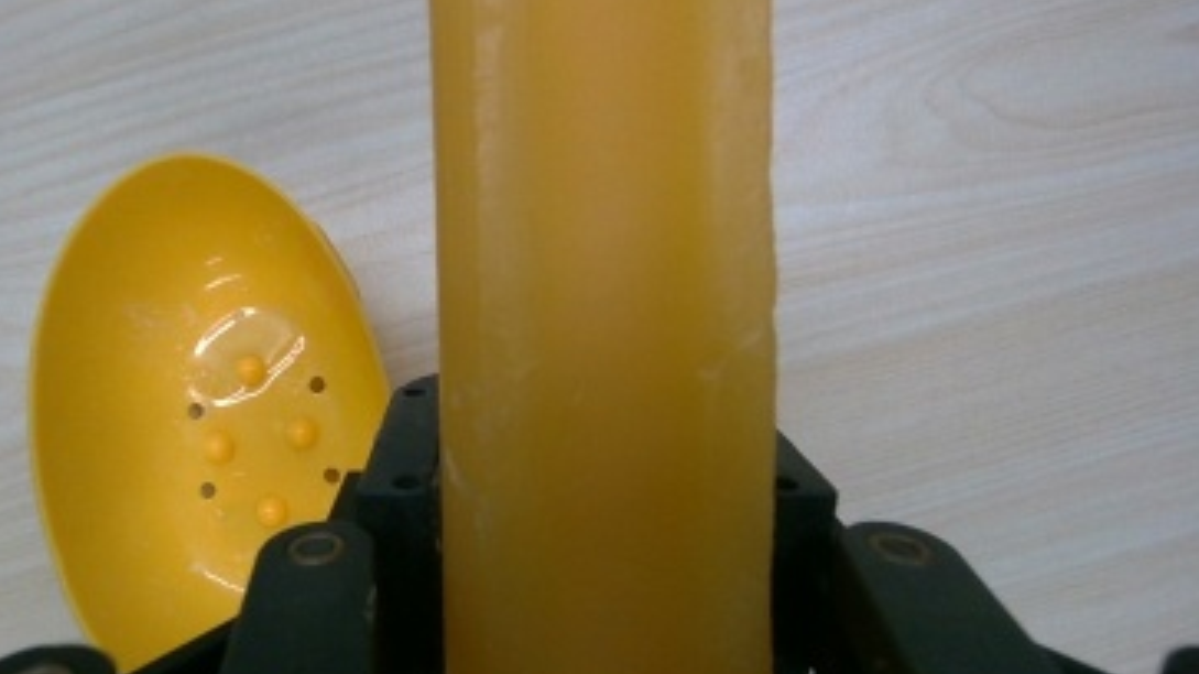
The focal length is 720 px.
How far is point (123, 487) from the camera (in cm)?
17.1
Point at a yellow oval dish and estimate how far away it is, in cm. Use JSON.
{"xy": [209, 384], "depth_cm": 18.8}
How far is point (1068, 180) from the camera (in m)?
0.224
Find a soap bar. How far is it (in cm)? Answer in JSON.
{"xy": [599, 77], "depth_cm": 6.0}
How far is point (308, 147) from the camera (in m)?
0.214
